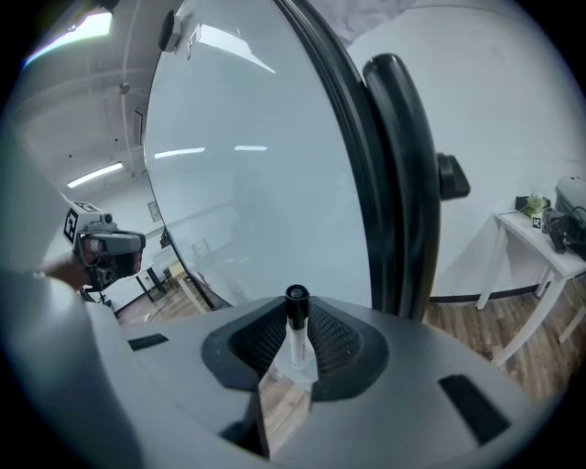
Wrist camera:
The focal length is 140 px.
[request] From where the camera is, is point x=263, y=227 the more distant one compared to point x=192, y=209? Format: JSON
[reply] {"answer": false}
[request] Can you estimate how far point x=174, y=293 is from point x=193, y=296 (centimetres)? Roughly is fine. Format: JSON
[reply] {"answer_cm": 195}
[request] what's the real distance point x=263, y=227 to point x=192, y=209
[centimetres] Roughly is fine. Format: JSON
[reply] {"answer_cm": 21}
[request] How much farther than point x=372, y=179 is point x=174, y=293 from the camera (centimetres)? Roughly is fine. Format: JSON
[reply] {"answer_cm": 220}
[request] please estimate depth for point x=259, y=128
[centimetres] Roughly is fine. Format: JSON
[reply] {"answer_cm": 9}
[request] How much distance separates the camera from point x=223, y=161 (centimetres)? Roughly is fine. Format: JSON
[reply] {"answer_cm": 13}
